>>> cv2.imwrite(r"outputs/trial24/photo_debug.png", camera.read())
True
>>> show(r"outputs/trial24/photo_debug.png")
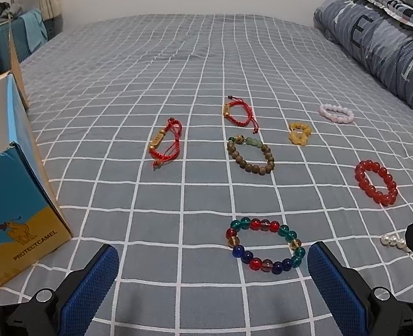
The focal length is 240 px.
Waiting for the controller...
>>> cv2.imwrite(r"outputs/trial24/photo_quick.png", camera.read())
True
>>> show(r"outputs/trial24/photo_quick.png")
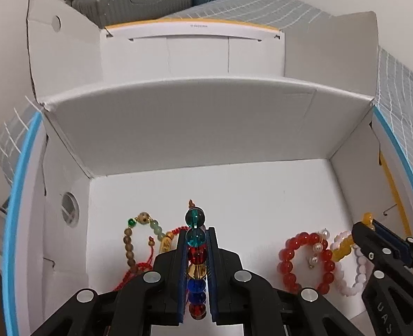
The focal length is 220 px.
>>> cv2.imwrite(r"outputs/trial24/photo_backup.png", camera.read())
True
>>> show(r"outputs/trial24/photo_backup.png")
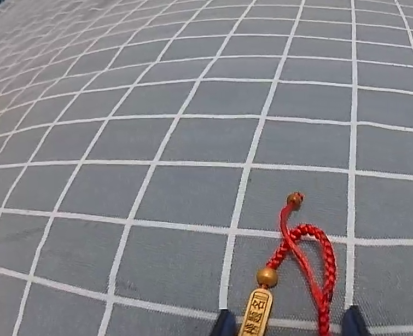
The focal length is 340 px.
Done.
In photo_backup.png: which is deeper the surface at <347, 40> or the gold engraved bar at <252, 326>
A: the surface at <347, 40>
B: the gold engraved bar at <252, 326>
A
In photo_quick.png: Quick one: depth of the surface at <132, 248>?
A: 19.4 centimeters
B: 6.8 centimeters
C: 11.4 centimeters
A
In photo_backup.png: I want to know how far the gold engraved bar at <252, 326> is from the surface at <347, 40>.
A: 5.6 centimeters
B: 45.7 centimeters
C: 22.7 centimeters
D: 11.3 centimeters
C
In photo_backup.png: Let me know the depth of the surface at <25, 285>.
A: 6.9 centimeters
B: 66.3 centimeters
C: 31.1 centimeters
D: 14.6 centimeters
D
